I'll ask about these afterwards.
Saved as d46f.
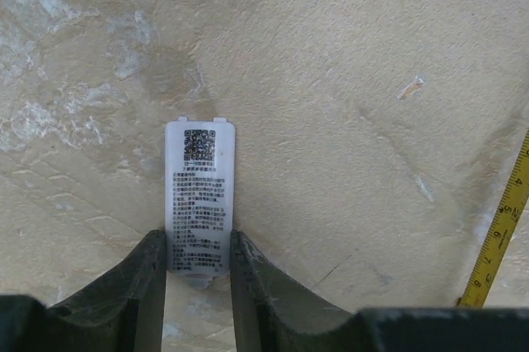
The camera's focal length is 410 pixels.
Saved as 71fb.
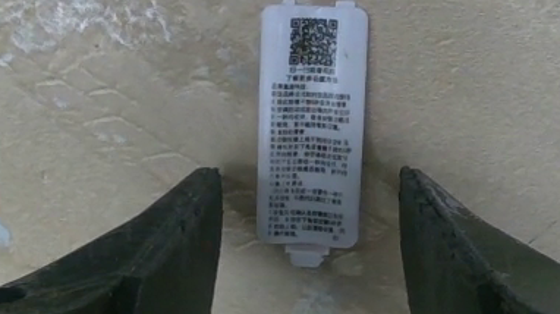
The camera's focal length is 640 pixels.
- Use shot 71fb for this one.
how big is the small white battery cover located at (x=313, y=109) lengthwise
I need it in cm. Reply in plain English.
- I'd guess 6.2 cm.
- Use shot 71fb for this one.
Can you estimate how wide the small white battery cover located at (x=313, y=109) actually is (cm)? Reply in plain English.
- 2.5 cm, roughly.
